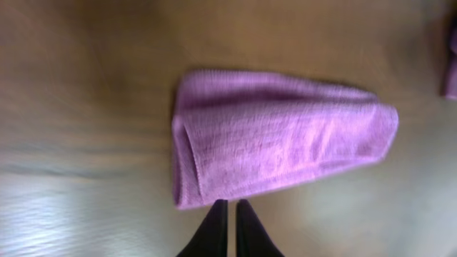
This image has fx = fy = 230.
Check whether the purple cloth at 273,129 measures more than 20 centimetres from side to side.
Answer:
no
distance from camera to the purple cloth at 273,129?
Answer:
It's 21.4 centimetres away.
